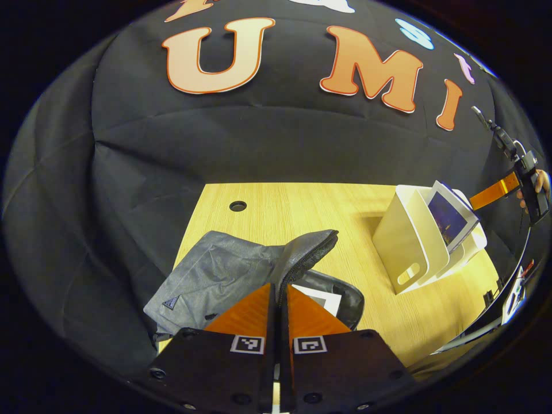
- Which is the more faraway one, the point at (287, 343) or the bookshelf located at (411, 247)?
- Of the point at (287, 343) and the bookshelf located at (411, 247), the one sitting further away is the bookshelf located at (411, 247).
- Distance from camera: which is greater, the grey schoolbag located at (213, 273) or the point at (357, 148)?
- In terms of distance to the camera, between the grey schoolbag located at (213, 273) and the point at (357, 148) the larger belongs to the point at (357, 148).
- Can you tell me whether the point at (210, 284) or the point at (229, 207) is closer to the camera?
- Between the point at (210, 284) and the point at (229, 207), the one that comes first in depth is the point at (210, 284).
- What's the depth of the point at (341, 92) in this frame? A rough figure will do.
- As far as I can tell, the point at (341, 92) is 43 cm from the camera.
- How far does the camera sit from the point at (204, 177)? A rough figure will do.
- The range from the camera to the point at (204, 177) is 65 cm.
- Work out how far the grey schoolbag located at (213, 273) is from the bookshelf located at (411, 247). A rough figure will do.
- Taking depth into account, the grey schoolbag located at (213, 273) and the bookshelf located at (411, 247) are 44 cm apart.
- How far would I have to move to get from the point at (341, 92) to the point at (210, 284) in a straight line? A rough figure will do.
- The point at (341, 92) and the point at (210, 284) sit about 67 cm from each other.
